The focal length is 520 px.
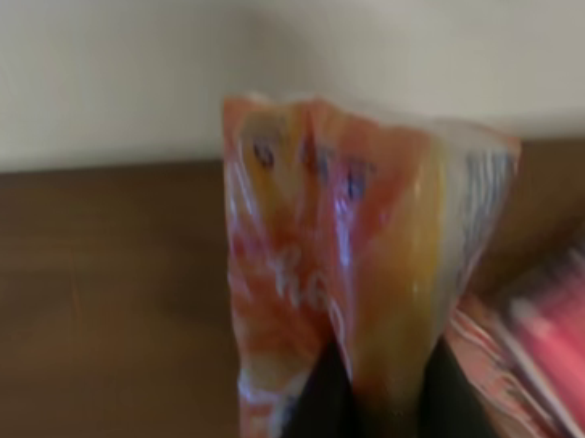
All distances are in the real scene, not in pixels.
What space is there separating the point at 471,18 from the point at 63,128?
224 millimetres

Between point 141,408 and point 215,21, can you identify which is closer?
point 215,21

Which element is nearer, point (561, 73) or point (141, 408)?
point (141, 408)

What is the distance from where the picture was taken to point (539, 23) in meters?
0.28

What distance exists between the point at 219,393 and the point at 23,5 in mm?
206

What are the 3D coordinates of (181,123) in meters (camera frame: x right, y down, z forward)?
(-0.062, -0.055, 0.309)

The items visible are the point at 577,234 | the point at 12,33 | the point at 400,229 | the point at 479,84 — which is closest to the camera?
the point at 400,229

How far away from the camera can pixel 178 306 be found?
0.31 meters

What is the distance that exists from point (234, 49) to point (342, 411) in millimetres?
218

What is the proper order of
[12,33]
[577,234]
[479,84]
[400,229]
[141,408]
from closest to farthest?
[400,229] → [12,33] → [141,408] → [479,84] → [577,234]

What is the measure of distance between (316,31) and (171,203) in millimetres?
143

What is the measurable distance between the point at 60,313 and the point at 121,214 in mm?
62

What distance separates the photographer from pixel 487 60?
0.30m

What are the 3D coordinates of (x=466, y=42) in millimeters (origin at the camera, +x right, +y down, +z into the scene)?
(99, -101, 282)

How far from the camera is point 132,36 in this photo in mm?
236

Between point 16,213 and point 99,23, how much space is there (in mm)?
140

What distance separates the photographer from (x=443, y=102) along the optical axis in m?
0.34

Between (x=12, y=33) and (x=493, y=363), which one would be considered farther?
(x=493, y=363)

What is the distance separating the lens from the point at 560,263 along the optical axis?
318 mm

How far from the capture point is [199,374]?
0.30 meters

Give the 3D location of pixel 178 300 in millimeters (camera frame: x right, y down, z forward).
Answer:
(-63, 46, 313)

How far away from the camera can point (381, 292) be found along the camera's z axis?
0.07 metres

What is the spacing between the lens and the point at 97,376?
29.2 centimetres
